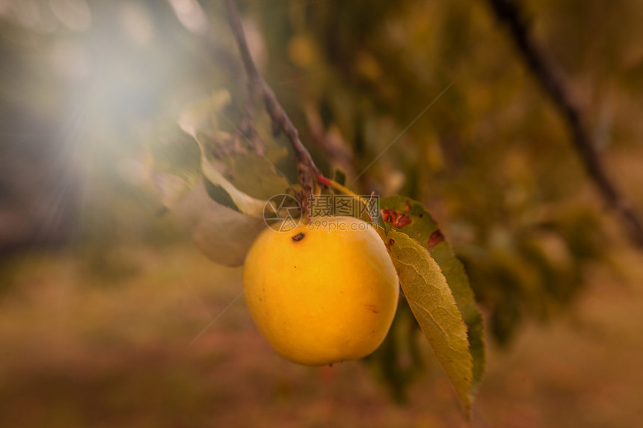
Where along the depth axis is the yellow apple, counting from the camera, in millimetres? Number only. 198
Camera-to-leaf with brown spot at column 447, row 266 range, in millimetres? Number only. 194
Please report the distance between the lens and pixel column 258, row 285. [millimetres] Number only. 208
Tell me the distance from the viewpoint to pixel column 282, row 261. [millimetres] Number only. 200
Tell me the distance between the camera and pixel column 414, row 216. [millimetres] Number only. 192
Can you tell if pixel column 279, row 220 is more than 500 mm away from the camera? Reply YES or NO. NO
